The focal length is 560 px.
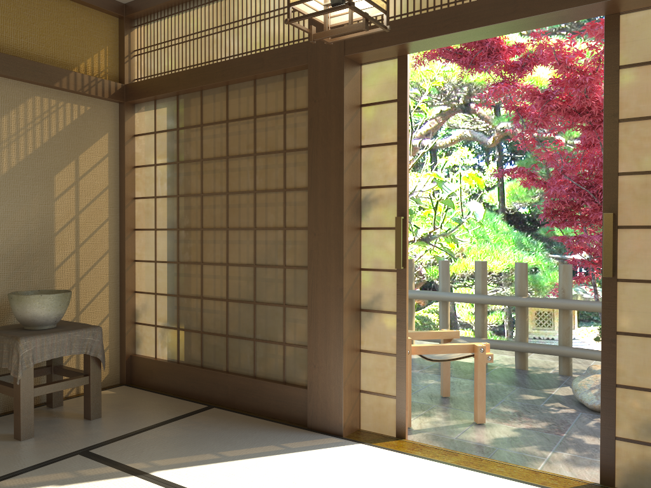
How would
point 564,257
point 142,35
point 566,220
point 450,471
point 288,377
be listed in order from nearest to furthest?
point 450,471 < point 288,377 < point 142,35 < point 566,220 < point 564,257

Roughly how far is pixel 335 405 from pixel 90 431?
4.83 feet

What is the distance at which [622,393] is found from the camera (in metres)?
2.66

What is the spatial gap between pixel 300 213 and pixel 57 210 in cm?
183

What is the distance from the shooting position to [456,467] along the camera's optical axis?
2866 millimetres

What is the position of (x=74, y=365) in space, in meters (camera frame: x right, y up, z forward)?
(-1.86, -0.90, 4.18)

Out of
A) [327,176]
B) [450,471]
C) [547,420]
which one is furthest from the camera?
[547,420]

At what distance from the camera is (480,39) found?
2.98m

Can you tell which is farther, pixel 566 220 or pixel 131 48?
pixel 566 220

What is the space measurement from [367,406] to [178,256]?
180 centimetres

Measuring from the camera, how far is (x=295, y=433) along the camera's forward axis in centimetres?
335

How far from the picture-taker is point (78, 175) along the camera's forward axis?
165 inches

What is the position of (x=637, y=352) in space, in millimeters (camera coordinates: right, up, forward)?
(1451, -506, 2617)

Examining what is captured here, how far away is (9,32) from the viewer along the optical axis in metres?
3.77

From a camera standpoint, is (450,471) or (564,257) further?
(564,257)

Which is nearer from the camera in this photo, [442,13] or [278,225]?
[442,13]

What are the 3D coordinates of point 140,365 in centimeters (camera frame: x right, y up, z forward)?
(-145, -95, 443)

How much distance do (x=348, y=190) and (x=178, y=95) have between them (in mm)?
1712

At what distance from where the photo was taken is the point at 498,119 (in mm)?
8826

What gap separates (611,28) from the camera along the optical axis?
2.65 metres

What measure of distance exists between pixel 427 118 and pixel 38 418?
7236 mm

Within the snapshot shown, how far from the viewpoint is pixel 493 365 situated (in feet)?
18.3

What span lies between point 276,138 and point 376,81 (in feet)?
2.46
